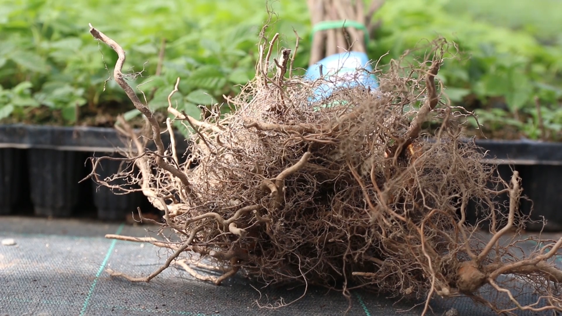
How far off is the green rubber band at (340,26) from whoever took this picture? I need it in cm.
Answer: Roughly 78.3 centimetres.
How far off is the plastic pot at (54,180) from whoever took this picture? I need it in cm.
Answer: Roughly 74.8 centimetres.
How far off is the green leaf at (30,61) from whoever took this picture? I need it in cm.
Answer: Roughly 79.8 centimetres.
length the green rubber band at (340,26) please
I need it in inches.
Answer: Probably 2.1 inches.
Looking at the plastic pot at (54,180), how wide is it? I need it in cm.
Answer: My estimate is 5.0 centimetres.
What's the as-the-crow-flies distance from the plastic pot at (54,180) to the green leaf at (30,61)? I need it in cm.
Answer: Straight line: 14.0 centimetres.
